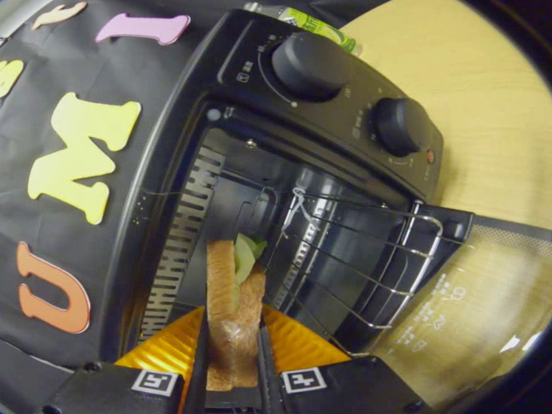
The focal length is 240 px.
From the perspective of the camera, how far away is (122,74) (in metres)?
0.464

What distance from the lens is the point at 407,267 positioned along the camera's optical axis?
13.8 centimetres

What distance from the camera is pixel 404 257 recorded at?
143 mm

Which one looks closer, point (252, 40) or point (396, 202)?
point (252, 40)

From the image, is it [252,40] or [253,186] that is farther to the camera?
[253,186]

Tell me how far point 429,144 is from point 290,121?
0.269 ft

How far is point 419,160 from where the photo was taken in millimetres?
123

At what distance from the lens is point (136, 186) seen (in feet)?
0.251

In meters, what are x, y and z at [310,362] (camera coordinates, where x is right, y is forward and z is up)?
(0.017, 0.076, -0.069)

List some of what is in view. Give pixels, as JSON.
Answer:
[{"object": "sandwich", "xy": [233, 299]}, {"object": "light wooden table", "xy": [492, 107]}, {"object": "wire rack", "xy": [352, 254]}, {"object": "black toaster oven", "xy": [270, 165]}, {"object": "green-labelled bottle", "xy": [319, 24]}]

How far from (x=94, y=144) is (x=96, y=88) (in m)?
0.210

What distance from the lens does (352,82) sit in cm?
9.9

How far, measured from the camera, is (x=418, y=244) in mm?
136

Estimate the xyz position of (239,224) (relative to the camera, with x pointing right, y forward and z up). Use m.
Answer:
(-0.052, 0.339, -0.028)

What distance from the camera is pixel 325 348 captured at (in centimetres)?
8.6

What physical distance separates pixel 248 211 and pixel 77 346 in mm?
785

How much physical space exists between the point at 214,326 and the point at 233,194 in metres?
0.253

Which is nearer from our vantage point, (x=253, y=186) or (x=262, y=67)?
(x=262, y=67)
